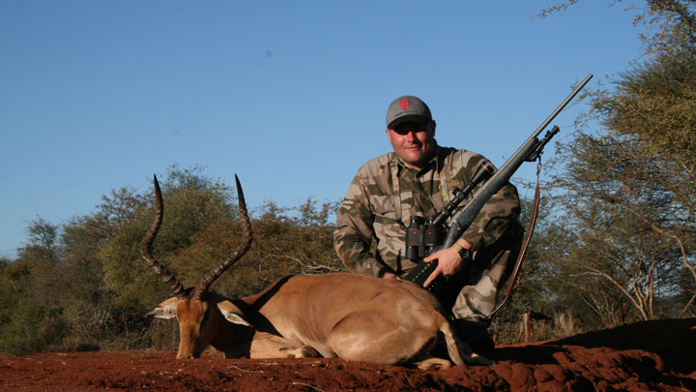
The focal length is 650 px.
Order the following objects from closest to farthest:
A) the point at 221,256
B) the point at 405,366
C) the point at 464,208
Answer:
the point at 405,366, the point at 464,208, the point at 221,256

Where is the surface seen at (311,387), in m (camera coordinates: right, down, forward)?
(-0.21, 1.09, 3.73)

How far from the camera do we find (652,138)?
997 cm

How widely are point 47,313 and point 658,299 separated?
1197 centimetres

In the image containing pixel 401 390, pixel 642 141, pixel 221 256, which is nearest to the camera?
pixel 401 390

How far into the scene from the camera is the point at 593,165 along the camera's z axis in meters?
11.0

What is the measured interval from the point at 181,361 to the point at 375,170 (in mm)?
2554

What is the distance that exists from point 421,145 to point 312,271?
6.71m

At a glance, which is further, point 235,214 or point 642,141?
point 235,214

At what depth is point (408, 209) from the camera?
6.09m

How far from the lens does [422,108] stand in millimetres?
5938

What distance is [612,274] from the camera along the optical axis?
12.1 meters

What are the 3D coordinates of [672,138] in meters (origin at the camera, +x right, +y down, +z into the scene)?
(4.72, -0.83, 9.51)

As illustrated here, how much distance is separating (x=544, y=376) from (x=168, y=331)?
9.25 m

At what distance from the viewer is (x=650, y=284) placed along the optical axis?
36.0 ft

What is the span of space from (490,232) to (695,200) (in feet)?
18.8

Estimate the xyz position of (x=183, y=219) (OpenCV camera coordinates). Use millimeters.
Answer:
(-4121, 580, 16328)

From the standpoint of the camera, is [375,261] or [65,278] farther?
[65,278]

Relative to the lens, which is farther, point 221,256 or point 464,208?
point 221,256

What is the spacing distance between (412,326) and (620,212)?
26.3 feet

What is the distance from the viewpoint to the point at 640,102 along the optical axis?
395 inches

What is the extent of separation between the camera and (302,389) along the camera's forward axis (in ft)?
12.1

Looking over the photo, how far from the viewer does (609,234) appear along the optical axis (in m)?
11.3
